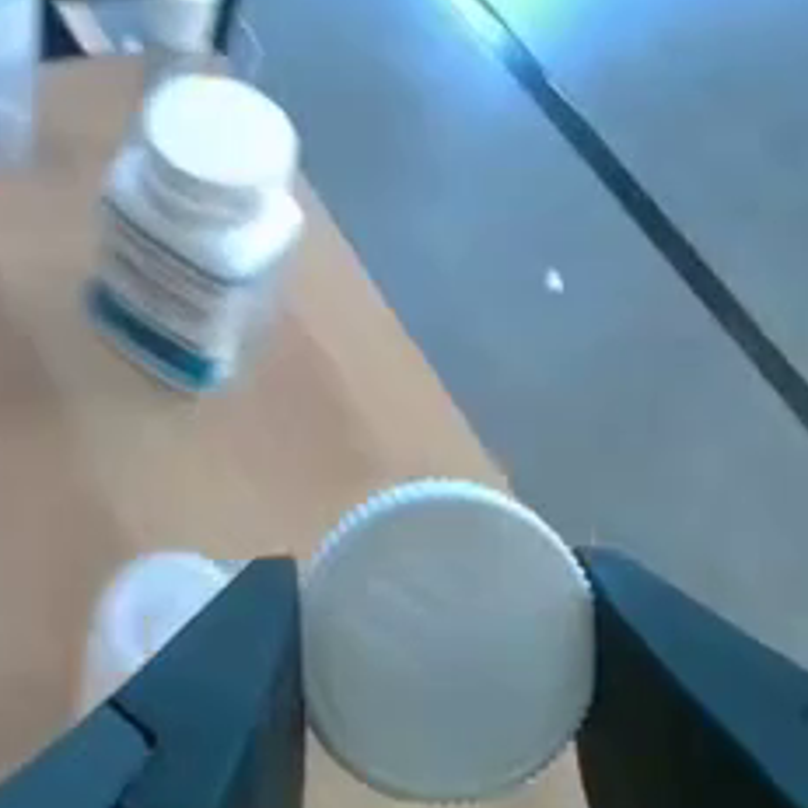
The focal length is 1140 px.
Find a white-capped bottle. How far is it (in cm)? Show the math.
Location: (456, 638)
Endpoints: (447, 480), (447, 802)
Span in the image = 802 - 480 = 322 px
True span ≈ 2.7 cm
Depth = focal length × true span / span in the image = 1140 × 2.7 / 322 = 9.6 cm
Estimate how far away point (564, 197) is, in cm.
199.0
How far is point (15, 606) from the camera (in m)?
0.29
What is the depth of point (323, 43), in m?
2.06
